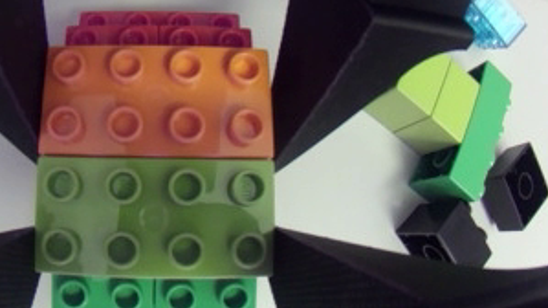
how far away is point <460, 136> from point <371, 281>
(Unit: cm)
Roughly 11.5 centimetres.
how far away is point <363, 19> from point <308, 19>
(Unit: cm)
Roughly 2.7 centimetres.
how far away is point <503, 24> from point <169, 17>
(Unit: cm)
Roughly 16.8 centimetres.
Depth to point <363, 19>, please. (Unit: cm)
About 8.4 centimetres from the camera.
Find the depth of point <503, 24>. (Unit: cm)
Somewhere near 18.9 centimetres.
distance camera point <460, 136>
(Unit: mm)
I'd estimate 163 millimetres.
